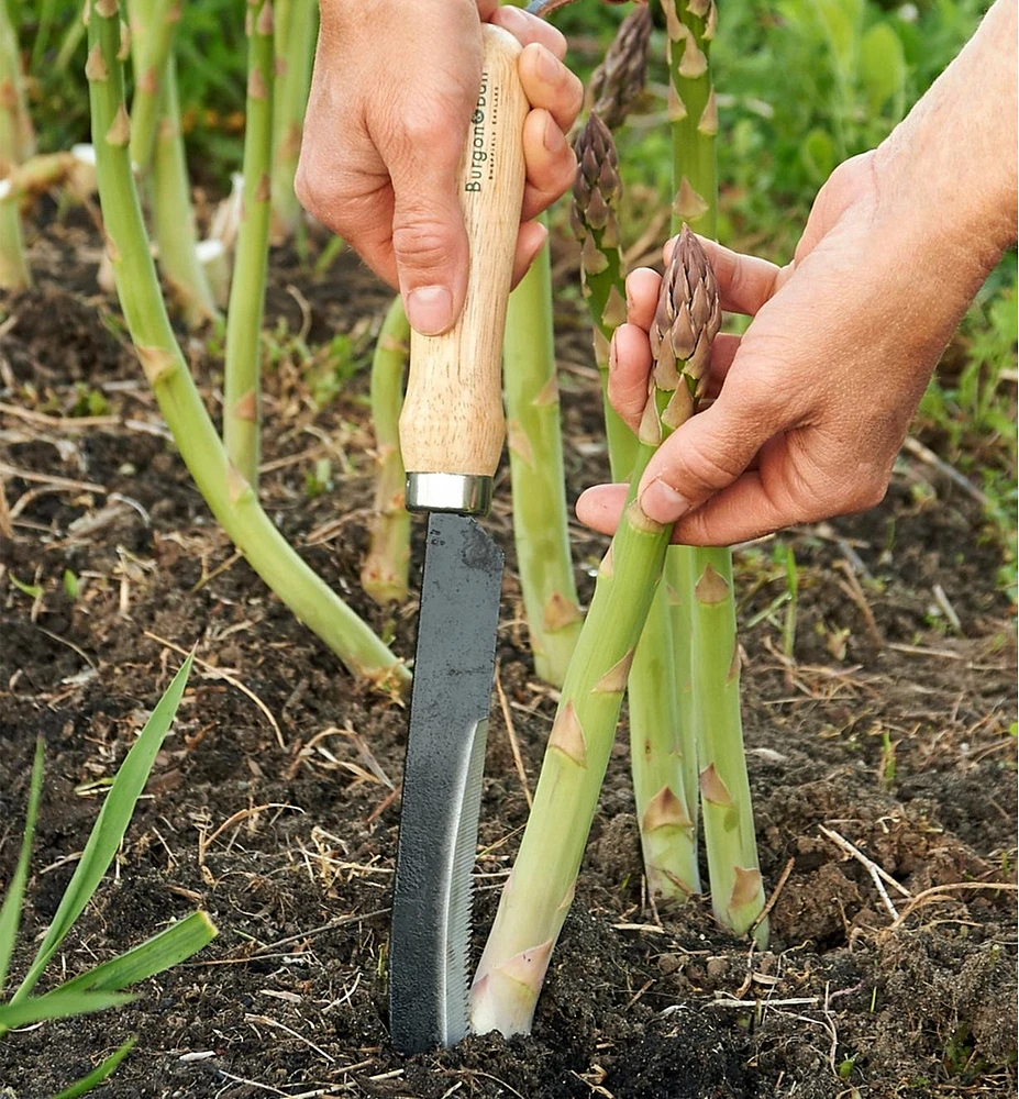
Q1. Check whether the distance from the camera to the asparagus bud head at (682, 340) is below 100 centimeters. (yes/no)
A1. Yes

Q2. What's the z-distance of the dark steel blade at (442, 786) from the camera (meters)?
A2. Maybe 0.643 meters.

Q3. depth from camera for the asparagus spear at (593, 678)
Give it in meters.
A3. The asparagus spear at (593, 678) sits about 0.633 meters away.

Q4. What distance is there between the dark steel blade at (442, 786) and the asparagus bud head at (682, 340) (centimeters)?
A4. Best guess: 14.9 centimeters.

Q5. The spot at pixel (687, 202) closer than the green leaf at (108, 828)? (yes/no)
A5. No

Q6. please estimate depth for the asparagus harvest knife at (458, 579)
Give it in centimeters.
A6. 64.7 centimeters from the camera.

